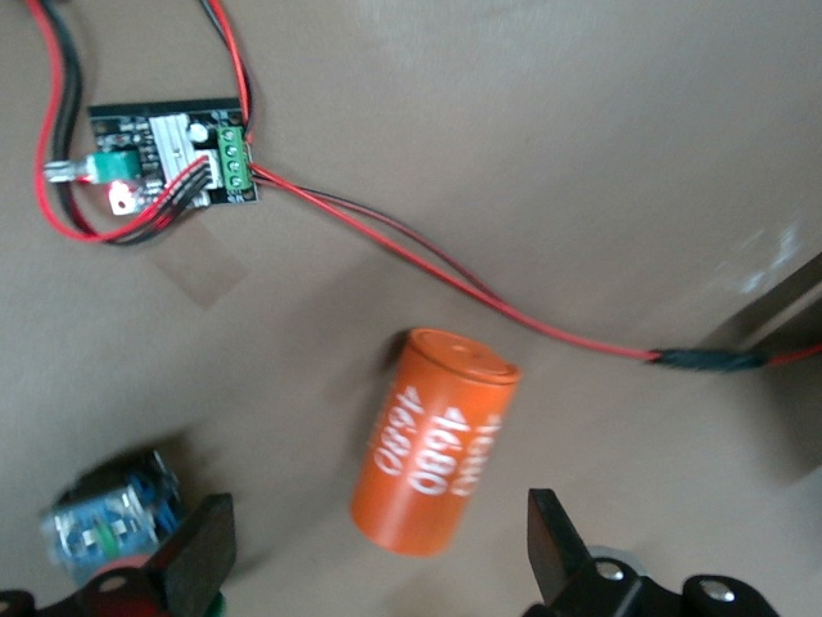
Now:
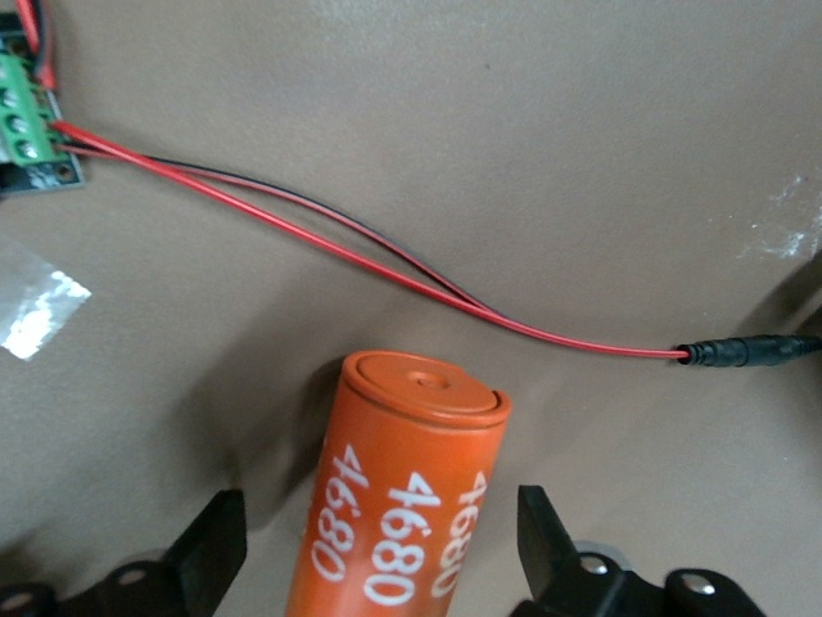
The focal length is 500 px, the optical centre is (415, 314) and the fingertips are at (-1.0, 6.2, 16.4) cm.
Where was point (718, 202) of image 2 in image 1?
[694, 245]
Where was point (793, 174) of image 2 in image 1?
[756, 227]
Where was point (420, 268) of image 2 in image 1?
[467, 275]
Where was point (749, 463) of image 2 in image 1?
[703, 448]
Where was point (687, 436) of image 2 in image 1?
[654, 420]
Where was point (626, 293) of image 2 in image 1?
[614, 306]
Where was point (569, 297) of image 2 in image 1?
[571, 305]
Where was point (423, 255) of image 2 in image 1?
[469, 265]
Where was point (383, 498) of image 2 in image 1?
[431, 422]
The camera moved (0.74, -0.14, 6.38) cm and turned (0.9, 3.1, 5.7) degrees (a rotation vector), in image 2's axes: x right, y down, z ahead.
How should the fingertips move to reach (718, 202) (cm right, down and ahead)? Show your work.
In image 1: (694, 245)
Lens distortion: small
Corrected for the turn = (694, 245) rotated by (-0.9, -3.1, -5.7) degrees = (651, 230)
Shift in x = 651 - 718 = -67 px
Pixels from centre = 651 - 415 = 236 px
Depth = (focal length × move right - pixels from centre × move ahead) / shift = (500 × 0.74 - 236 × 6.38) / (-67) = (370 - 1505.68) / (-67) = -1135.68 / (-67) = 17.0 cm
Right of the camera ≈ 10.5 cm
Down from the camera ≈ -3.8 cm
Offset = (right, down, depth) - fingertips = (10.5, -3.8, 17.0) - (-1.0, 6.2, 16.4) = (11.5, -10.0, 0.6) cm
Between the fingers? no
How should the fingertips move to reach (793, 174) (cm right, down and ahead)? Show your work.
In image 1: (756, 227)
Lens distortion: small
Corrected for the turn = (756, 227) rotated by (-0.9, -3.1, -5.7) degrees = (707, 207)
Shift in x = 707 - 793 = -86 px
Pixels from centre = 707 - 415 = 292 px
Depth = (focal length × move right - pixels from centre × move ahead) / shift = (500 × 0.74 - 292 × 6.38) / (-86) = (370 - 1862.96) / (-86) = -1492.96 / (-86) = 17.4 cm
Right of the camera ≈ 13.4 cm
Down from the camera ≈ -4.9 cm
Offset = (right, down, depth) - fingertips = (13.4, -4.9, 17.4) - (-1.0, 6.2, 16.4) = (14.4, -11.1, 1.0) cm
Between the fingers? no
